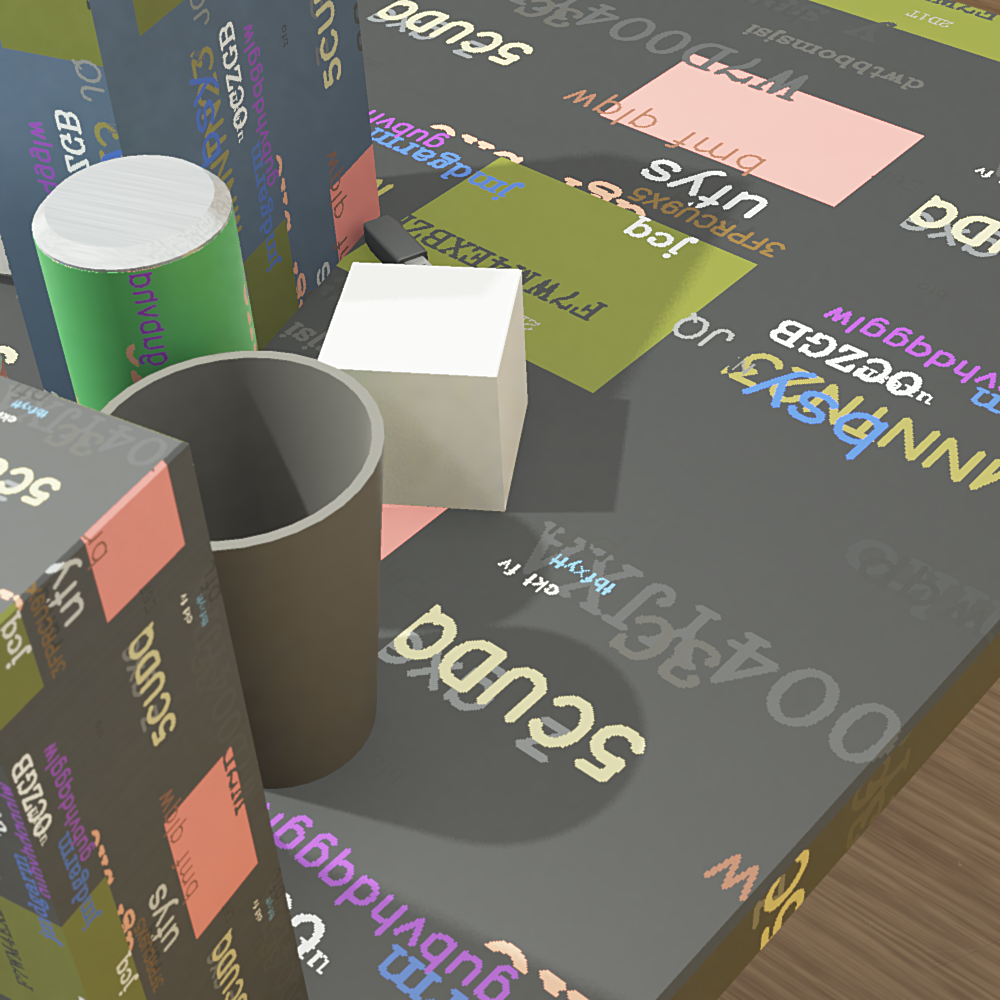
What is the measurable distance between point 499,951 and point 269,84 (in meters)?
0.306

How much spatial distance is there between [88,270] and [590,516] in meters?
0.187

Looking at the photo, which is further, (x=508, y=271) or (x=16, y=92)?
(x=508, y=271)

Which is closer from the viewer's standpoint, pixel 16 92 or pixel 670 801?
pixel 670 801

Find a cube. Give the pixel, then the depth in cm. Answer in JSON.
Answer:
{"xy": [438, 376], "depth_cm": 53.4}

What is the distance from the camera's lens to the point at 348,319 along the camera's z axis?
0.555 m

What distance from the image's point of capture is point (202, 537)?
327mm

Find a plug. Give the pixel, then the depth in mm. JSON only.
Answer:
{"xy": [393, 243], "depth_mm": 667}

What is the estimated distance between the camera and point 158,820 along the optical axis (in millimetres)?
344

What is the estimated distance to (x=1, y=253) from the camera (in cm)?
66.6

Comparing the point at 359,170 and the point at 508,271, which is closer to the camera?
the point at 508,271

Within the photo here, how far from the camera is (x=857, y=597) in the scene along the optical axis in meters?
0.532

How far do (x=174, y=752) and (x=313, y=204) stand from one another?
1.126 ft

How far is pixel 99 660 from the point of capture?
0.309 m

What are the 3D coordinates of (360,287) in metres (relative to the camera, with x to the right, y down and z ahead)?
(-0.045, -0.068, 0.568)

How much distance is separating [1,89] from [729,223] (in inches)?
11.25

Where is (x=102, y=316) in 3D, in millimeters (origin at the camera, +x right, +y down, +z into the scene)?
(-104, -48, 461)

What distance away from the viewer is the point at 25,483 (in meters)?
0.306

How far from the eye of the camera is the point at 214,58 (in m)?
0.561
